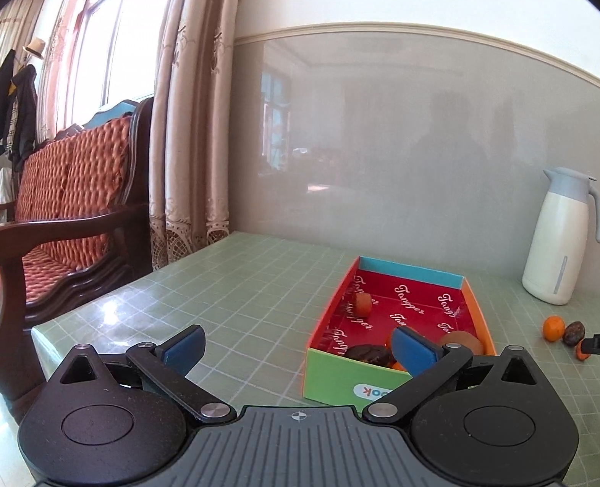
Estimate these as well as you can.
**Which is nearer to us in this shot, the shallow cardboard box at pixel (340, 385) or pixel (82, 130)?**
the shallow cardboard box at pixel (340, 385)

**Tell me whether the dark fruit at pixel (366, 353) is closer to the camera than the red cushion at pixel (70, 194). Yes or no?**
yes

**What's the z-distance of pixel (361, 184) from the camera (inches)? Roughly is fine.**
25in

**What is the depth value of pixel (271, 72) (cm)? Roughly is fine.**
64cm

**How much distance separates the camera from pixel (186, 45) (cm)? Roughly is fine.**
53cm

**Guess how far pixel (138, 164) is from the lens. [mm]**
687mm

